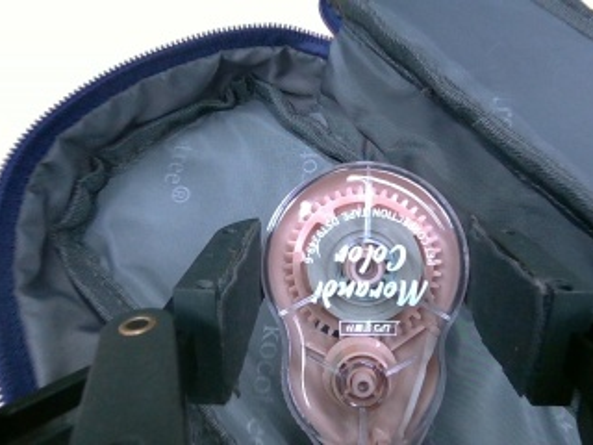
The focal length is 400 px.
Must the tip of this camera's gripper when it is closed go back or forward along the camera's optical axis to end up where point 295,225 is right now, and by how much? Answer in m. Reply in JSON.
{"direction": "back", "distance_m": 0.020}

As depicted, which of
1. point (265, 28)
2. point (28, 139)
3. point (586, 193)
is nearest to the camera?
point (586, 193)

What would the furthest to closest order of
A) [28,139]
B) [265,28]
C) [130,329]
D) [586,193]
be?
1. [265,28]
2. [28,139]
3. [586,193]
4. [130,329]

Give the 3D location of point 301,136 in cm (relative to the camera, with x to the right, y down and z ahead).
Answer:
(0.2, -3.3, 15.6)

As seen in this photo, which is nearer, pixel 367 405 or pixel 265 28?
pixel 367 405

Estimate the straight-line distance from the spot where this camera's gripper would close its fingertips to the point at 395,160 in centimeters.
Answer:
4.5

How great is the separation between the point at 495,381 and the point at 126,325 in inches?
4.20

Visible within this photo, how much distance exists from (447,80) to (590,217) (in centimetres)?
5.6

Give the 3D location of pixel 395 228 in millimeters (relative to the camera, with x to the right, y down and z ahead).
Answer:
(21, 1, 86)

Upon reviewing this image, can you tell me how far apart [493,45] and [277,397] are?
132 millimetres

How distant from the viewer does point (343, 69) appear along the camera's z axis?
0.471 ft

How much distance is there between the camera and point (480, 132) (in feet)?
0.371

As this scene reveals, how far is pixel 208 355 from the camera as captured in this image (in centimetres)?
7.0

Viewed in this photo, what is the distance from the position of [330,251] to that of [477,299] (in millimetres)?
35

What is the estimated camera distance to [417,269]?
0.273 feet

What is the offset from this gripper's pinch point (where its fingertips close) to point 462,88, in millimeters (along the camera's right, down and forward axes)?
(32, -47, 6)

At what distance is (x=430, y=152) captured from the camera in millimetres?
130

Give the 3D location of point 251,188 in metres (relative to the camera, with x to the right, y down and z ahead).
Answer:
(-0.016, -0.013, 0.150)

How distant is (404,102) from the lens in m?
0.131

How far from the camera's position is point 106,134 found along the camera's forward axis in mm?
142

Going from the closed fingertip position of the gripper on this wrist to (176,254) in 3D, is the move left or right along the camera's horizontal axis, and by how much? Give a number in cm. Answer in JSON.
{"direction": "left", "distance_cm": 5.8}

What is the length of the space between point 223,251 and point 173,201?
73 mm

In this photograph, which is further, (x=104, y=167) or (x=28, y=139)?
(x=104, y=167)

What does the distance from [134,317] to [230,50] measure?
10.6cm

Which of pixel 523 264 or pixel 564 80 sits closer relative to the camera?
pixel 523 264

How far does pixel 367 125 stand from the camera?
0.145 metres

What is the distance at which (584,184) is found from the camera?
0.099 meters
